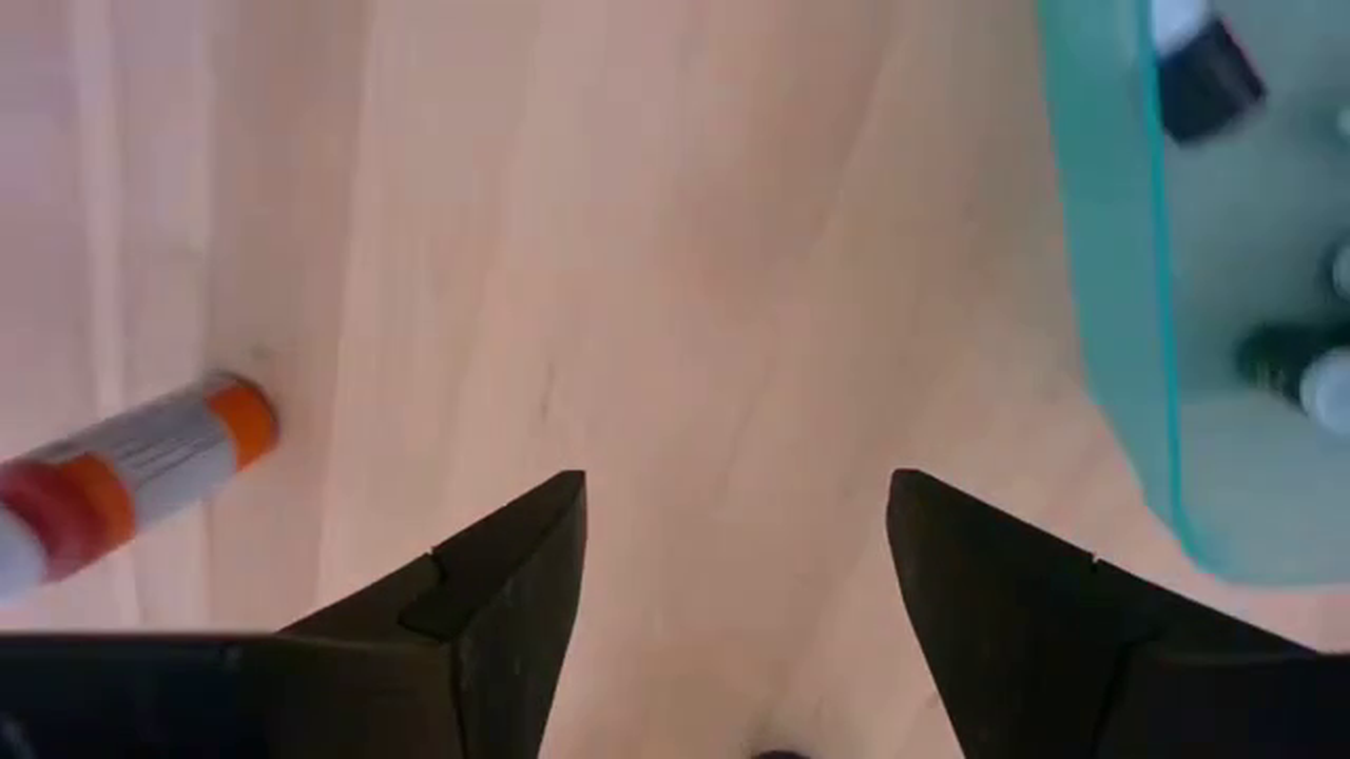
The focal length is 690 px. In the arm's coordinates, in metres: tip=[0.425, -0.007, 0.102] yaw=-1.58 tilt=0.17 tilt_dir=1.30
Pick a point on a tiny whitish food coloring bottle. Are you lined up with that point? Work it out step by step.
Tiny whitish food coloring bottle: at (100, 483)
Spot straight below the gripper: (772, 349)
Error right in the image ≈ -0.177 m
Error up in the image ≈ -0.028 m
Image right, in the arm's axes = (cos(yaw), sin(yaw)) = (cos(-1.58), sin(-1.58)) = (-0.009, -1.000)
Image up, in the arm's axes = (-sin(yaw), cos(yaw)) = (1.000, -0.009)
Move = error right × image right + error up × image up = -0.177 × (-0.009, -1.000) + (-0.028) × (1.000, -0.009) = (-0.026, 0.177) m
Goal = tip + move = (0.425, -0.007) + (-0.026, 0.177) = (0.399, 0.170) m
Distance to move = √((-0.026)² + 0.177²) = 0.179 m
Lined up (within 0.02 m)? 0.179 ≥ 0.02, so no
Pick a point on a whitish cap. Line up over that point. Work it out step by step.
Whitish cap: at (22, 547)
Spot straight below the gripper: (772, 349)
Error right in the image ≈ -0.176 m
Error up in the image ≈ -0.035 m
Image right, in the arm's axes = (cos(yaw), sin(yaw)) = (cos(-1.58), sin(-1.58)) = (-0.009, -1.000)
Image up, in the arm's axes = (-sin(yaw), cos(yaw)) = (1.000, -0.009)
Move = error right × image right + error up × image up = -0.176 × (-0.009, -1.000) + (-0.035) × (1.000, -0.009) = (-0.033, 0.176) m
Goal = tip + move = (0.425, -0.007) + (-0.033, 0.176) = (0.392, 0.169) m
Distance to move = √((-0.033)² + 0.176²) = 0.179 m
Already lined up (within 0.02 m)? 0.179 ≥ 0.02, so no
